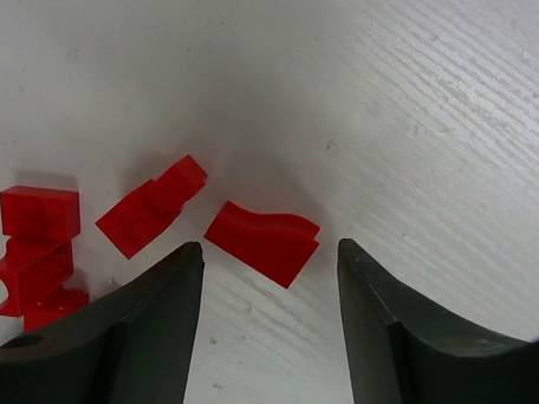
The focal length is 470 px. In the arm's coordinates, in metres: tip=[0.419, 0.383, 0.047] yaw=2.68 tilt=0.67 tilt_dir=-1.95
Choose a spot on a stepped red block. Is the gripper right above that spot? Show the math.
Stepped red block: pixel (274, 245)
Where the gripper would land: (270, 248)
Offset right in the picture ≈ 0.001 m
Offset up in the picture ≈ 0.002 m
Picture right, in the arm's axes = (cos(yaw), sin(yaw)) = (cos(2.68), sin(2.68)) = (-0.895, 0.445)
Picture up, in the arm's axes = (-sin(yaw), cos(yaw)) = (-0.445, -0.895)
Move = offset right · picture right + offset up · picture up = 0.001 · (-0.895, 0.445) + 0.002 · (-0.445, -0.895) = (-0.002, -0.001) m
Goal = tip + move = (0.419, 0.383) + (-0.002, -0.001) = (0.417, 0.382) m
Length of the move = √((-0.002)² + (-0.001)²) = 0.002 m
Lined up (within 0.02 m)? 0.002 < 0.02, so yes
